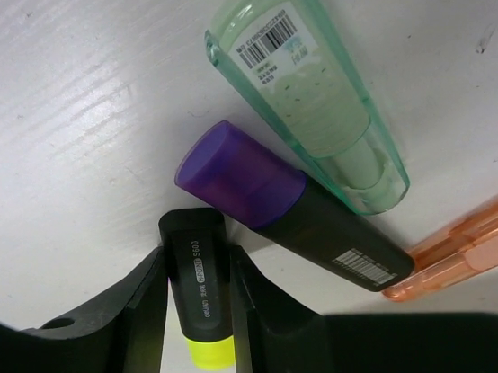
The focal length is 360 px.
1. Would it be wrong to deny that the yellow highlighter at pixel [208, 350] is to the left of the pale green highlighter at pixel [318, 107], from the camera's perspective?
yes
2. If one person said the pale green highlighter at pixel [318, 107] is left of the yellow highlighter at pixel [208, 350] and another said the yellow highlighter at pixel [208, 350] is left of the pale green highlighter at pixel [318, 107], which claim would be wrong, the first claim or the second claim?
the first claim
